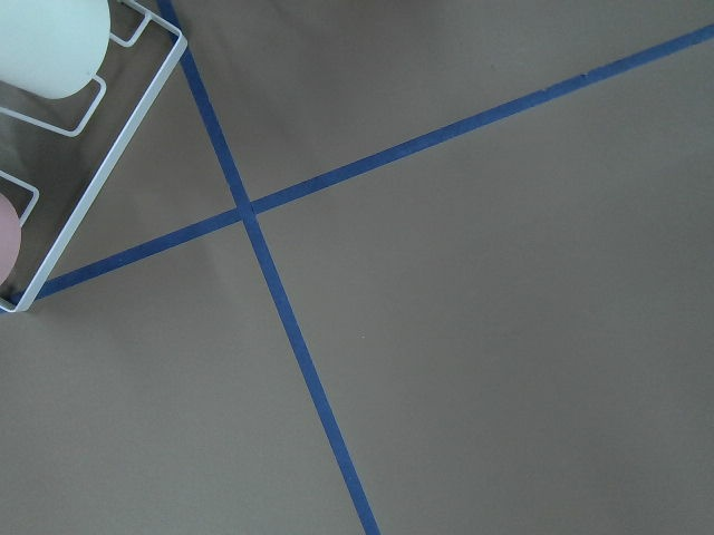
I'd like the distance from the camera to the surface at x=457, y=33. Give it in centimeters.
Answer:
38.2 centimeters
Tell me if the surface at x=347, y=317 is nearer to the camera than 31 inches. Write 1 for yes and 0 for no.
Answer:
1
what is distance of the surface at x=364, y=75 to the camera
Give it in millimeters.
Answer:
380 millimeters
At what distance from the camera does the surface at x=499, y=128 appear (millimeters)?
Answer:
383 millimeters
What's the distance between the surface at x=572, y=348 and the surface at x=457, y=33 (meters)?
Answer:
0.247 meters
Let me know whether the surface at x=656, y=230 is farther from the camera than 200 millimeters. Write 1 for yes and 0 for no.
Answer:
1
